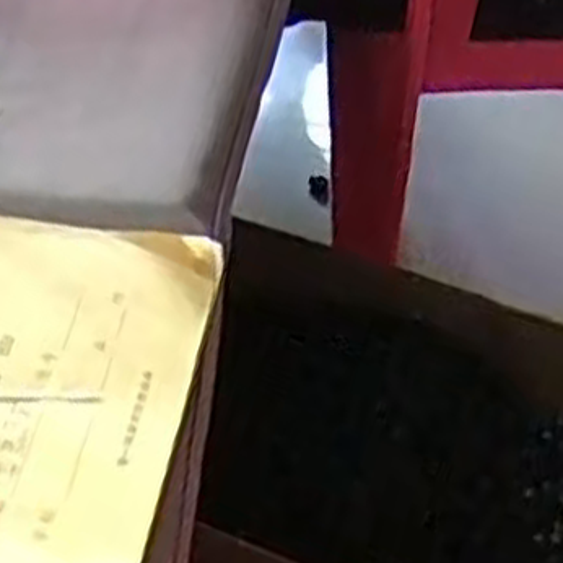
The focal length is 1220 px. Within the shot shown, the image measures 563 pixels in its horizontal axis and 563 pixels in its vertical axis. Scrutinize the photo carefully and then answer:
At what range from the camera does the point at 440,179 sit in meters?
0.927

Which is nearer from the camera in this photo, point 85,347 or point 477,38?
point 85,347

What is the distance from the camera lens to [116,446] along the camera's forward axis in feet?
1.279

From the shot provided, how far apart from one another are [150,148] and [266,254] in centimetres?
41.6

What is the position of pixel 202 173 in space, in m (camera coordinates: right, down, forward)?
(-0.030, -0.041, 0.455)

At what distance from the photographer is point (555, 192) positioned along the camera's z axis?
0.959 m

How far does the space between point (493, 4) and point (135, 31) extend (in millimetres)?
359

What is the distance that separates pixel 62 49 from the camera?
497mm

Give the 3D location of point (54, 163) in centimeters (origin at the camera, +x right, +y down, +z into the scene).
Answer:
(-8.6, -4.5, 45.8)

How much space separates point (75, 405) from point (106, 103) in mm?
134

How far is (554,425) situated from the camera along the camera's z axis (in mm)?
893

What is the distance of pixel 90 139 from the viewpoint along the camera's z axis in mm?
465

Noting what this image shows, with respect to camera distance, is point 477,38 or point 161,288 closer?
point 161,288

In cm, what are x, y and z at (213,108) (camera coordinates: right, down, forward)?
(-2.6, -6.7, 47.1)

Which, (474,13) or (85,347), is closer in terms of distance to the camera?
(85,347)

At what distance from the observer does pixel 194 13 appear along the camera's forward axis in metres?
0.507

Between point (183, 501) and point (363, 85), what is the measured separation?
0.547 metres

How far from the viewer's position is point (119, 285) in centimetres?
42.5

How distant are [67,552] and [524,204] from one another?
667 mm

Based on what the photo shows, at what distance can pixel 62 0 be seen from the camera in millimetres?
516

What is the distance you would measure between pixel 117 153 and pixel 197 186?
0.034 metres
